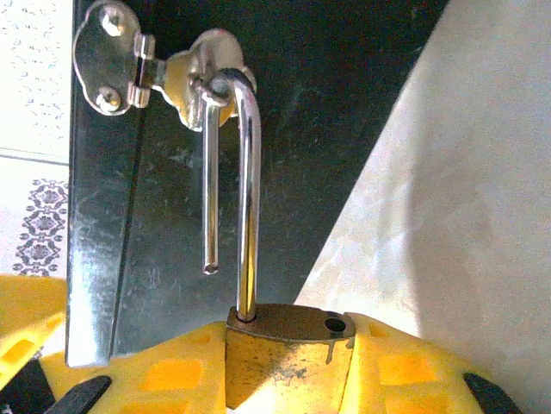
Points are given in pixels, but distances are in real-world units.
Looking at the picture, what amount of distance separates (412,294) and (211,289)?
0.084 meters

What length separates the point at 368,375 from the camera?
2.53 inches

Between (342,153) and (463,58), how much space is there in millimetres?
44

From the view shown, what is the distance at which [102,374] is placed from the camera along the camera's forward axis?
0.210ft

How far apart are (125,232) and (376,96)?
9.8 centimetres

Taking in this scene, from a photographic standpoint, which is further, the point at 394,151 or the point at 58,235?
the point at 58,235

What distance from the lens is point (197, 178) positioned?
11.1 centimetres

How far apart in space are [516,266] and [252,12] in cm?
8.4

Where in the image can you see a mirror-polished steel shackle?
[247, 198]

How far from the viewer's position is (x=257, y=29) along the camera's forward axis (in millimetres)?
88

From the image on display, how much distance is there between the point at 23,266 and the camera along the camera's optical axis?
623 mm

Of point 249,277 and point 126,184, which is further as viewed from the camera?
point 126,184

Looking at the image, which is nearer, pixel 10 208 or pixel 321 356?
pixel 321 356

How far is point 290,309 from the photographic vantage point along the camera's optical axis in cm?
9.1

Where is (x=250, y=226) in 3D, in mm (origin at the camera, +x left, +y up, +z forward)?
(6, -4, 81)

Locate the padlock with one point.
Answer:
(289, 362)

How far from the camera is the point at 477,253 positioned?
76mm

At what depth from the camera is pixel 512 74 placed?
72 mm

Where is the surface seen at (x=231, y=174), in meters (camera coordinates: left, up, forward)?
(0.014, 0.012, 0.110)
